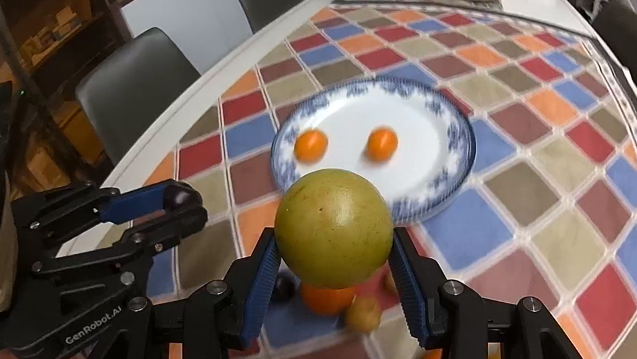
> Work out which of the blue-and-white plate and the large green-yellow fruit is closer to the camera.
large green-yellow fruit
> What's the large green-yellow fruit's width in mm? Digits only.
46
